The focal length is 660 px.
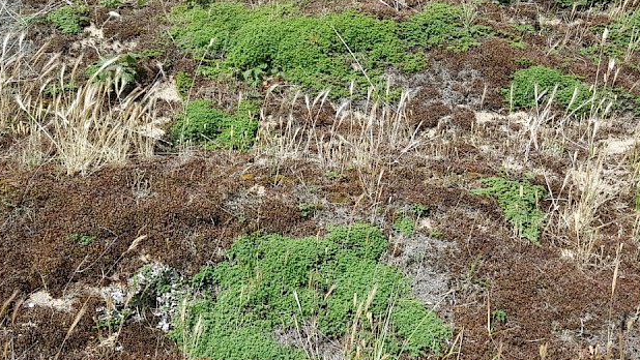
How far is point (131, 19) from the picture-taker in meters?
7.45

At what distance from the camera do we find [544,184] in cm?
540

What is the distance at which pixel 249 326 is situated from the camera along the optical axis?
13.8 feet

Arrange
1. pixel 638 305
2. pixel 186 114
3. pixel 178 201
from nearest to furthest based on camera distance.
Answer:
pixel 638 305
pixel 178 201
pixel 186 114

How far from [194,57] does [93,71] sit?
101 cm

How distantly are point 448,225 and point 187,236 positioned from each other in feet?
6.39

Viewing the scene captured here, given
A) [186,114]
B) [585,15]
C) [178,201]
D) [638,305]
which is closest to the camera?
[638,305]

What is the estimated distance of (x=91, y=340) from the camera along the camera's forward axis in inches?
163

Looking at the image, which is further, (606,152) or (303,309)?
(606,152)

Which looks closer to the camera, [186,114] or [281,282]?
[281,282]

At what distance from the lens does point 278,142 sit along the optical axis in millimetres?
5862

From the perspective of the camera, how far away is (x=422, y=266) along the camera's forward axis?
15.2 ft

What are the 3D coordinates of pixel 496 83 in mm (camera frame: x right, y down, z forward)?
(1778, -975, 6567)

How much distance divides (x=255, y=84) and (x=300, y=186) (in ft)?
5.52

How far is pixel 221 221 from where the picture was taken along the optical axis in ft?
16.2

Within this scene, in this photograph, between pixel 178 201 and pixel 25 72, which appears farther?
pixel 25 72

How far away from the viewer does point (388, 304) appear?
4.32 m

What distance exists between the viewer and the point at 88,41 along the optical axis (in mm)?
7157

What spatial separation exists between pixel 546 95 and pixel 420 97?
48.0 inches

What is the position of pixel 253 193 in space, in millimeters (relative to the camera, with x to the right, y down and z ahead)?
(-530, 111, 5223)

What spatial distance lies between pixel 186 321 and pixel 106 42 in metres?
4.05

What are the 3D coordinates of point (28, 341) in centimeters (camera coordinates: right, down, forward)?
(-178, 99, 404)

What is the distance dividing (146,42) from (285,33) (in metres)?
1.51
